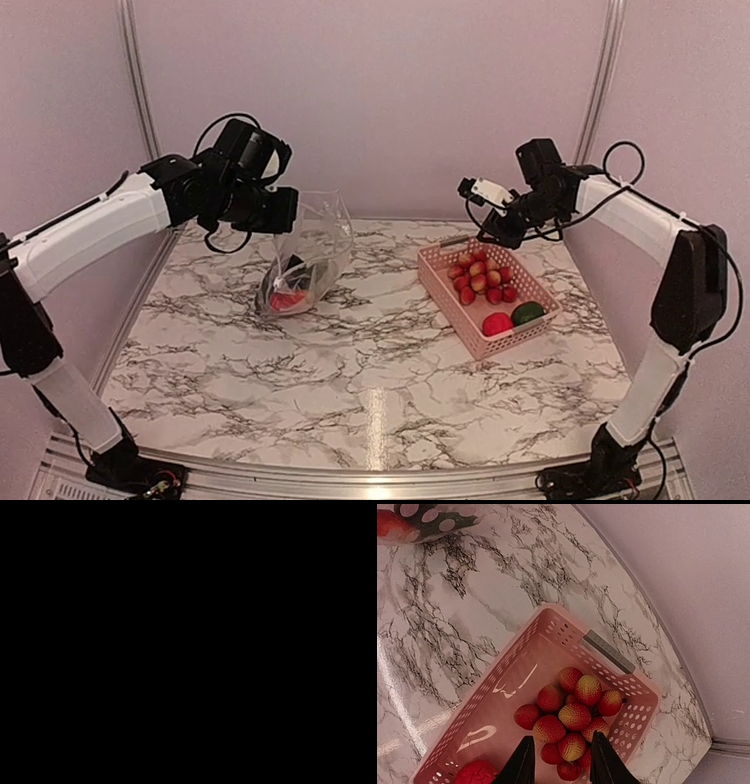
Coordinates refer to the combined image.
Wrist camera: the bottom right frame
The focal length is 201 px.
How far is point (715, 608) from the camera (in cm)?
28.1
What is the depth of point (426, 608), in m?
0.28
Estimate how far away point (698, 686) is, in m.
0.38
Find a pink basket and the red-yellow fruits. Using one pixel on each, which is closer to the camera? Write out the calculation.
Pink basket: pixel (552, 629), depth: about 28.0 cm
Red-yellow fruits: pixel (575, 716), depth: about 22.6 cm
Depths: 22.6 < 28.0
Closer: red-yellow fruits
